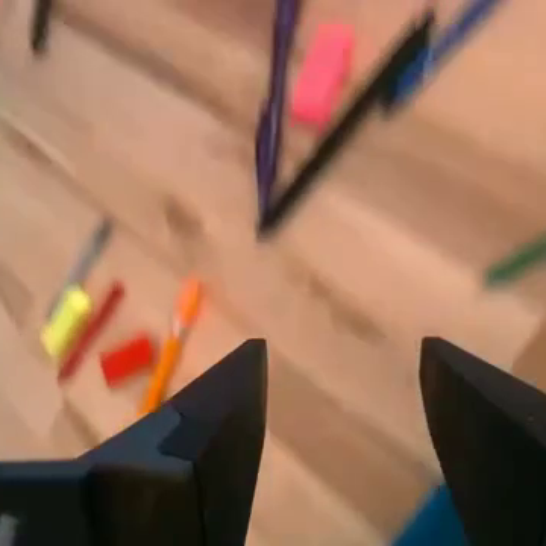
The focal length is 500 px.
The pink eraser near (322, 75): lateral and vertical shift needed to align the TCP? Roughly is fine. -> left: 0.00m, up: 0.06m
How far ahead of your fingertips is the pink eraser near (322, 75), counting only the way the gripper faces? Roughly is fine. -> 0.19m
